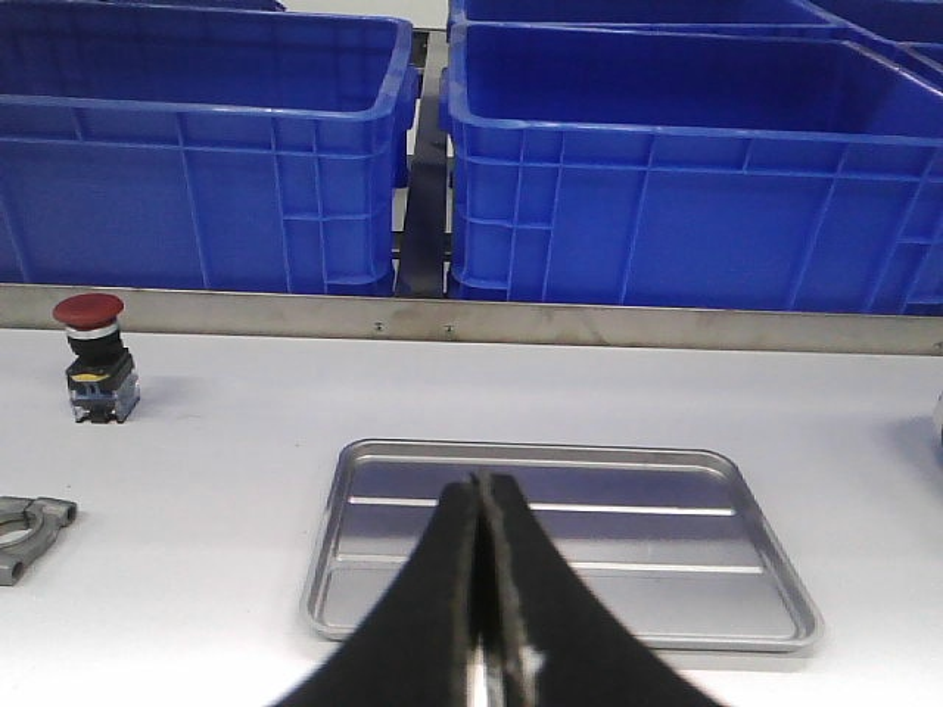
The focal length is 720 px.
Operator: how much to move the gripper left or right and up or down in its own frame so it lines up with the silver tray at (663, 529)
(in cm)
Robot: Right: 10.2 cm and down: 16.5 cm.
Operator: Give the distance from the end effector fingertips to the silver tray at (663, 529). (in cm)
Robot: Approximately 30.6 cm.
